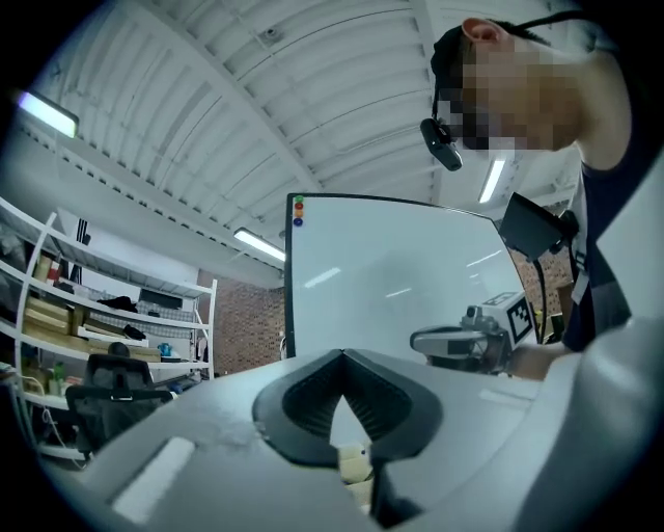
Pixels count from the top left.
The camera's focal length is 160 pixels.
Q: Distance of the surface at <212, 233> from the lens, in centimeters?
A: ~180.6 cm
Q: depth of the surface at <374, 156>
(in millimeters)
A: ~1401 mm
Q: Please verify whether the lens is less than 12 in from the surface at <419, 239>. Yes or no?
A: No
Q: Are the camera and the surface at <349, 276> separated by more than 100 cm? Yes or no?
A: No
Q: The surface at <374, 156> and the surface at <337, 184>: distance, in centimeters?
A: ~51.5 cm
